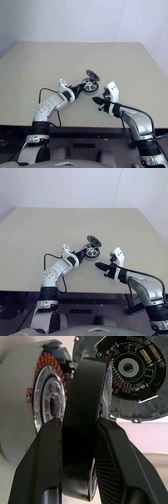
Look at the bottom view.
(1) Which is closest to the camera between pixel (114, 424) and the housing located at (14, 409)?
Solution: pixel (114, 424)
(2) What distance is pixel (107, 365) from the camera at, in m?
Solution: 0.101
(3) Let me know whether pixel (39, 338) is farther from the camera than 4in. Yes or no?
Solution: Yes
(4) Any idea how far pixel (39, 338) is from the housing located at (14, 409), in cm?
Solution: 9.8
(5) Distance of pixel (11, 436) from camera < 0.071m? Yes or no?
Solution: No
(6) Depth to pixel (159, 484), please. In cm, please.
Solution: 6.8
